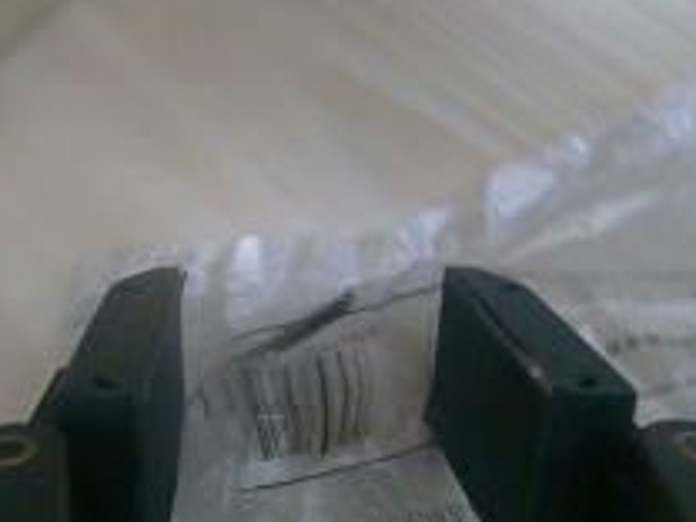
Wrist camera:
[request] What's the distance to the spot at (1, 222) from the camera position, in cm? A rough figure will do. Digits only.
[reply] 11
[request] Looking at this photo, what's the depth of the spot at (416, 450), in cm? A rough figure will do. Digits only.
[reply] 10
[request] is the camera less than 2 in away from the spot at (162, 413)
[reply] no
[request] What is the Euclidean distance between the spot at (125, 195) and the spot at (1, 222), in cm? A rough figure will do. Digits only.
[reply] 2
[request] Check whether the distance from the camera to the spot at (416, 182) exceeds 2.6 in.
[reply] yes
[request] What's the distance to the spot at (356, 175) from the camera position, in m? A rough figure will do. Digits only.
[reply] 0.12
